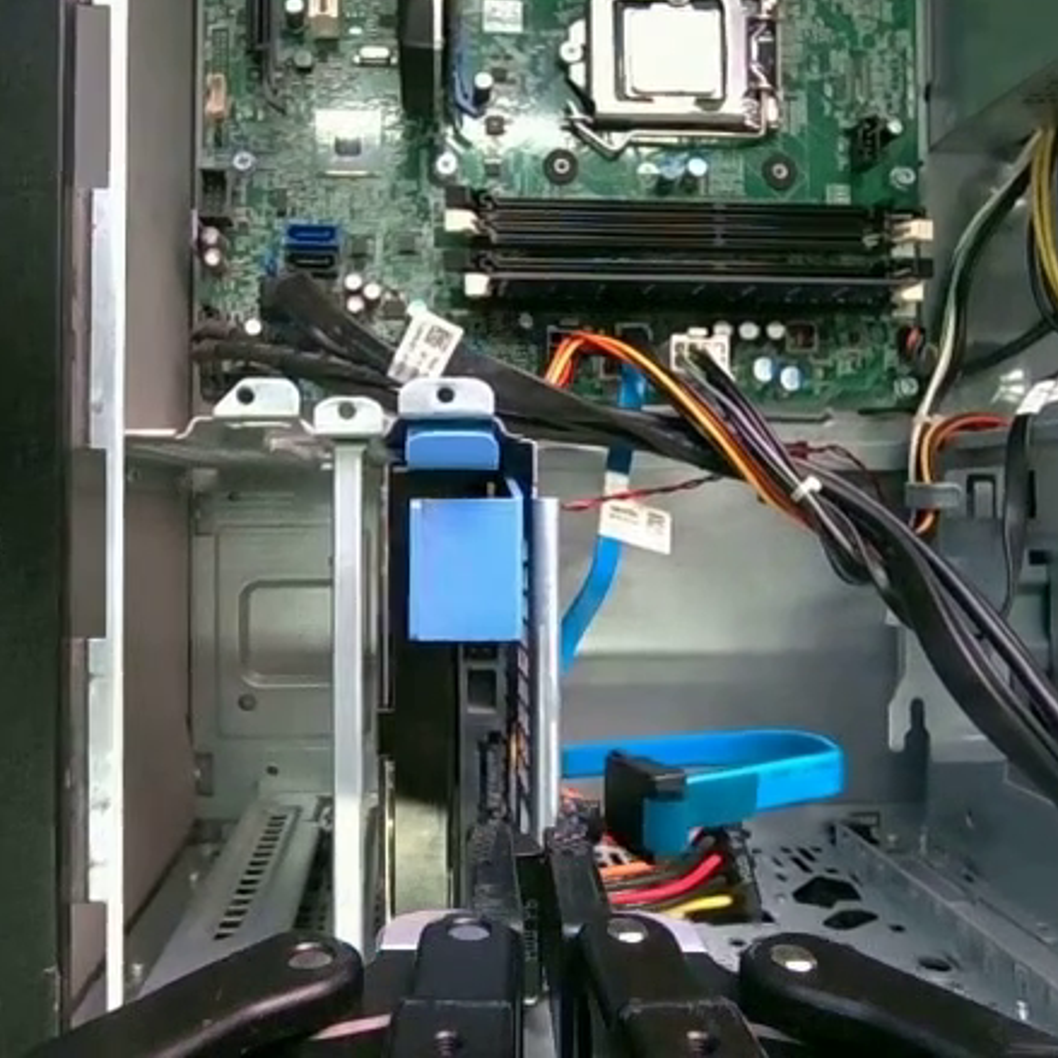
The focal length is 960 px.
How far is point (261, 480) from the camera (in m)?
0.32
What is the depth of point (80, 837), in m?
0.16
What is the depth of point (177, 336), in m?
0.28
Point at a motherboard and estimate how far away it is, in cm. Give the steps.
Pixel: (529, 119)
Opposite edges: (198, 157), (919, 157)
Size in the image = 919 - 198 = 721 px
Actual size ≈ 24.3 cm
Distance = focal length * actual size / size in the image = 960 * 24.3 / 721 = 32.4 cm
